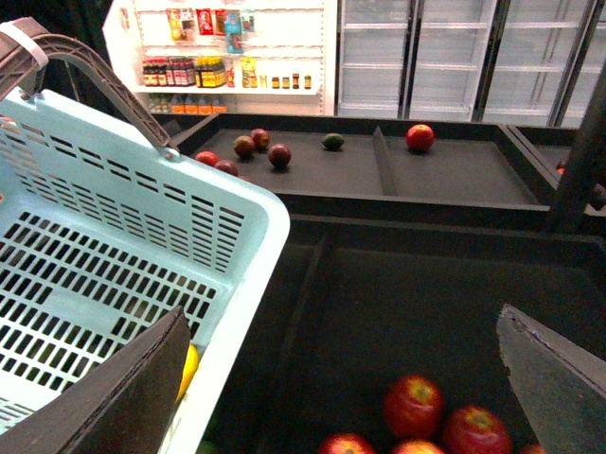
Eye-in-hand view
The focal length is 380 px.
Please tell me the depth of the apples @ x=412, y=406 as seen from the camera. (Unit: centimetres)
Roughly 49.1 cm.
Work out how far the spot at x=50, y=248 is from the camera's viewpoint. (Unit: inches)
Roughly 18.6 in.
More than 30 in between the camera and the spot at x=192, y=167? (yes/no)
No.
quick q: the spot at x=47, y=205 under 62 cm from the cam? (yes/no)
Yes.
